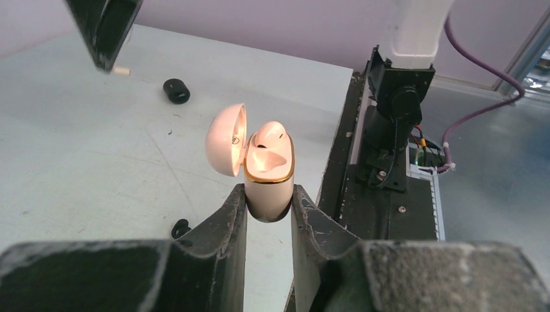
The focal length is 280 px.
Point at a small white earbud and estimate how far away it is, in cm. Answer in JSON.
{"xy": [270, 138], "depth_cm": 13.0}
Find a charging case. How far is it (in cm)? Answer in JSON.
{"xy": [233, 152], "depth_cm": 11.3}
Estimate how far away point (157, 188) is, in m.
0.365
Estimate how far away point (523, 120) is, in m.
0.544
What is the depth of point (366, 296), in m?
0.038
